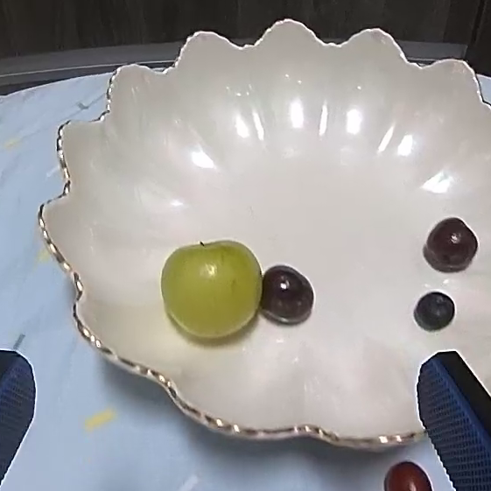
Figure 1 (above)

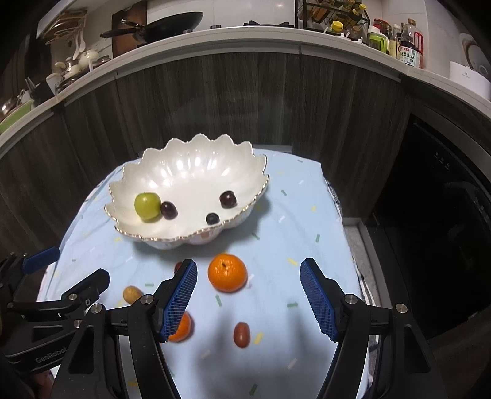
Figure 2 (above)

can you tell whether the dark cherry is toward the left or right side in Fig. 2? left
